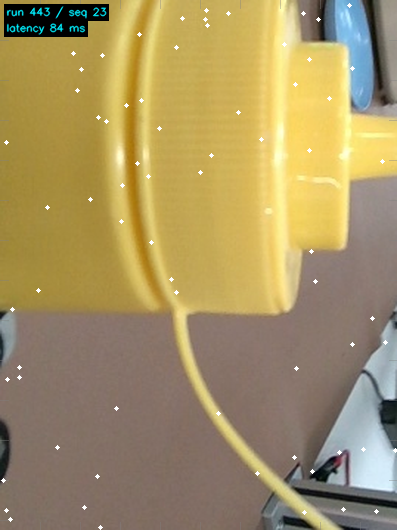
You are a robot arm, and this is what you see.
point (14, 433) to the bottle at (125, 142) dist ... 26.2 cm
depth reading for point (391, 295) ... 105.5 cm
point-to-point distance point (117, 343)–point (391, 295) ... 79.1 cm
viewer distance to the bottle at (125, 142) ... 8.5 cm
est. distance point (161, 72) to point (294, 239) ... 3.5 cm
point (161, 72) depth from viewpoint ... 8.3 cm
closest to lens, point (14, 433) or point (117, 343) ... point (14, 433)
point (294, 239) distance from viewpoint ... 9.5 cm
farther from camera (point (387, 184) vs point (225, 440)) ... point (387, 184)
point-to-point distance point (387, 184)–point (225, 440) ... 72.8 cm
